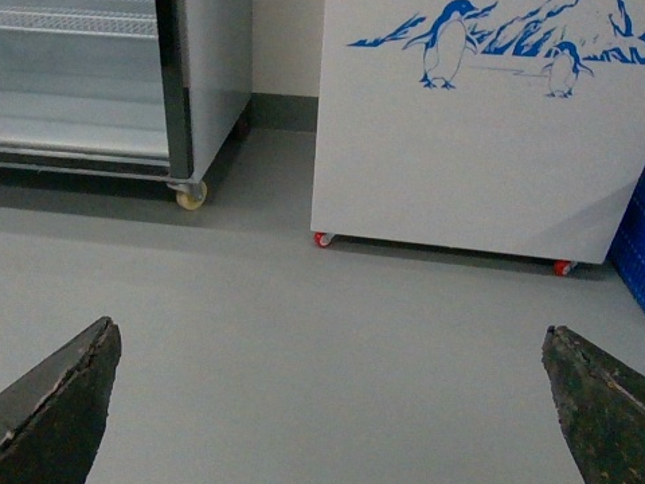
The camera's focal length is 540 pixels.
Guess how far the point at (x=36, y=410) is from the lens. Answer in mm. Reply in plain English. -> Roughly 71 millimetres from the viewpoint.
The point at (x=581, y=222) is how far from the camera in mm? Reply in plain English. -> Depth: 919 millimetres.
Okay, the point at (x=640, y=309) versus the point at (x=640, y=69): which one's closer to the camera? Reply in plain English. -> The point at (x=640, y=69), I think.
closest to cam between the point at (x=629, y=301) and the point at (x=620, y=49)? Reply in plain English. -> It's the point at (x=620, y=49).
